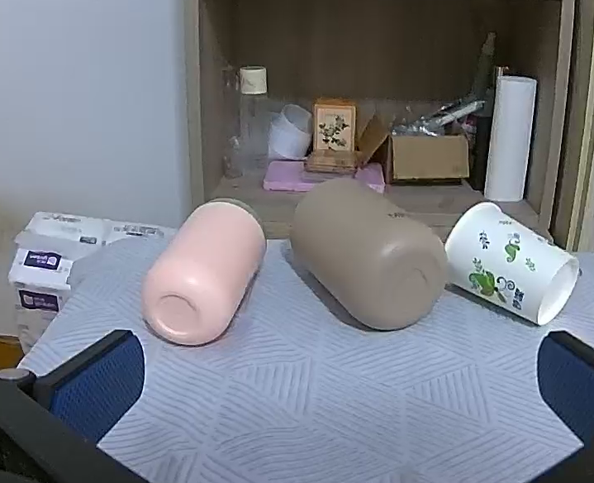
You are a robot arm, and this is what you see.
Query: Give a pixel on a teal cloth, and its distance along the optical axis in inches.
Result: Not in this picture
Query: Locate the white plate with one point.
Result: No white plate visible
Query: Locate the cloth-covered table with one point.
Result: (344, 410)
